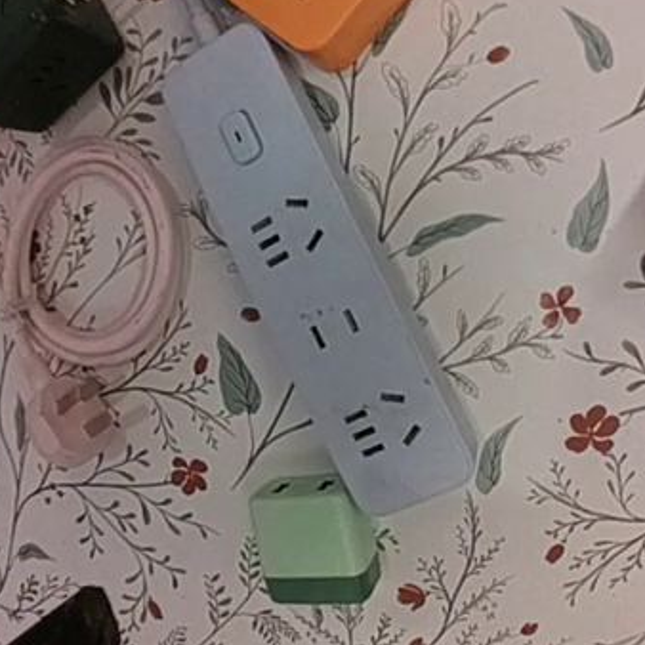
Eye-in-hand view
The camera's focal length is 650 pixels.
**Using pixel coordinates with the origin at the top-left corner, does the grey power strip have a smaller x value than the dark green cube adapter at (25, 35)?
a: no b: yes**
a

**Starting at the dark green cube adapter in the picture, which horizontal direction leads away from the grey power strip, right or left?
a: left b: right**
a

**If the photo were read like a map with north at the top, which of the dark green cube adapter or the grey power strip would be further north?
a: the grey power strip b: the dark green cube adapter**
b

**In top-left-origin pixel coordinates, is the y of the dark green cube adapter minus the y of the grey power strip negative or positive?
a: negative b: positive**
a

